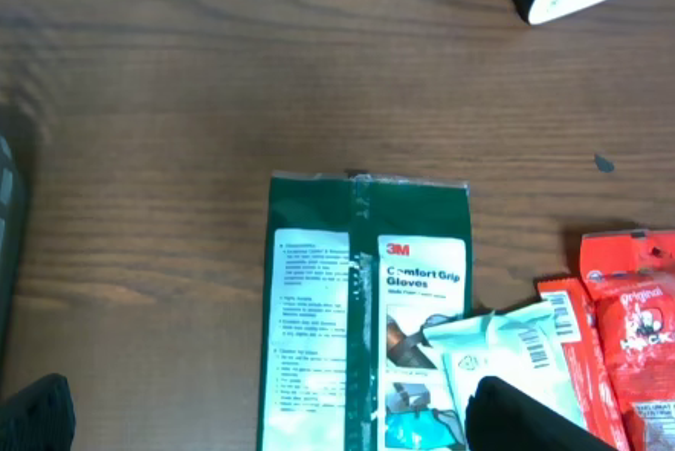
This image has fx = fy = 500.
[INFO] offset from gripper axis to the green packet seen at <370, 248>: right by 7.0 centimeters, then down by 8.7 centimeters
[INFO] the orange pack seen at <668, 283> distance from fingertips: 32.3 centimeters
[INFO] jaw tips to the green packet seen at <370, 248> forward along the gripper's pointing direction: 22.3 centimeters
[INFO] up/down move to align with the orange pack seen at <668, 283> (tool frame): down by 9.1 centimeters
